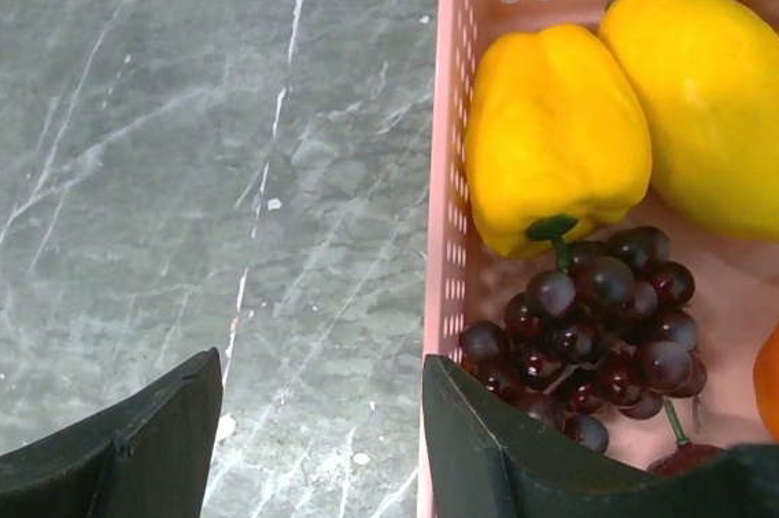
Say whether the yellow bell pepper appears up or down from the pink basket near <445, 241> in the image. up
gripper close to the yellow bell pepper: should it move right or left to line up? right
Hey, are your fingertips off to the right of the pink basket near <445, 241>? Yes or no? no
